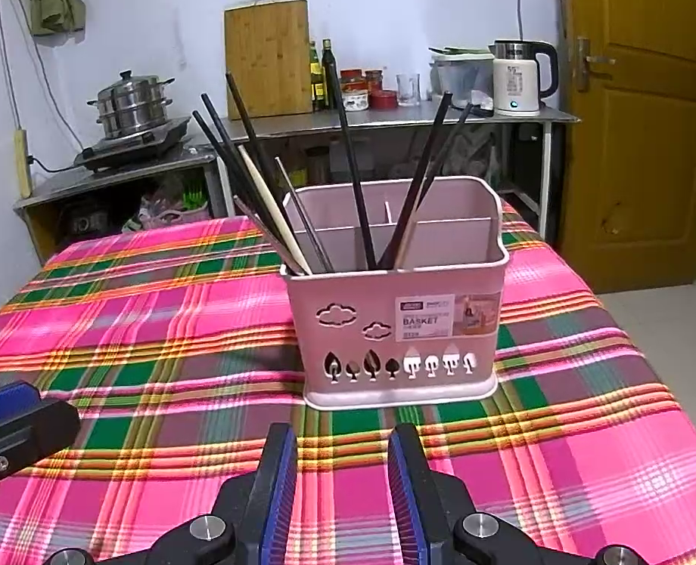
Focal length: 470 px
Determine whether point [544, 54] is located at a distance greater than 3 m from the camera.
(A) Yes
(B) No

(B) No

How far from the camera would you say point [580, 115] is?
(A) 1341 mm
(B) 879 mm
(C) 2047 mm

(A) 1341 mm

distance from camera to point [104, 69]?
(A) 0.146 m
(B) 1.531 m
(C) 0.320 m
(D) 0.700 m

(B) 1.531 m

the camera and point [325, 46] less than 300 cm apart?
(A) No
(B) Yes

(B) Yes

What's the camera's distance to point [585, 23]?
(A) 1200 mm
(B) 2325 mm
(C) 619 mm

(A) 1200 mm

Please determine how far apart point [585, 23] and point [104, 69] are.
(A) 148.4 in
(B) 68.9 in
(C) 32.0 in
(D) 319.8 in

(B) 68.9 in

